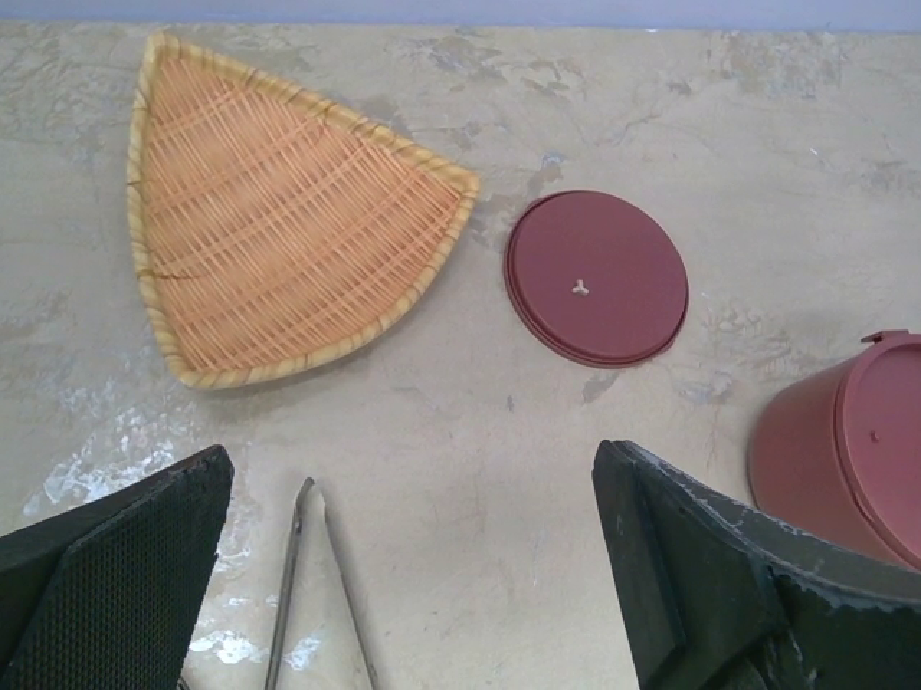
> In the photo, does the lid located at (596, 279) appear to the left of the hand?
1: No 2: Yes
1: No
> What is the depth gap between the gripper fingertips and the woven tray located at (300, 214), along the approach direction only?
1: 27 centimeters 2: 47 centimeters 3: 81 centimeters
1: 27 centimeters
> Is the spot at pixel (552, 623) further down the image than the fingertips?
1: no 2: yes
2: yes
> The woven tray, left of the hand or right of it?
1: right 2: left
2: left
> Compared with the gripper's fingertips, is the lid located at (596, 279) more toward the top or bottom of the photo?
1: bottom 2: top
2: top
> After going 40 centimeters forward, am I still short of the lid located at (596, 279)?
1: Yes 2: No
2: No
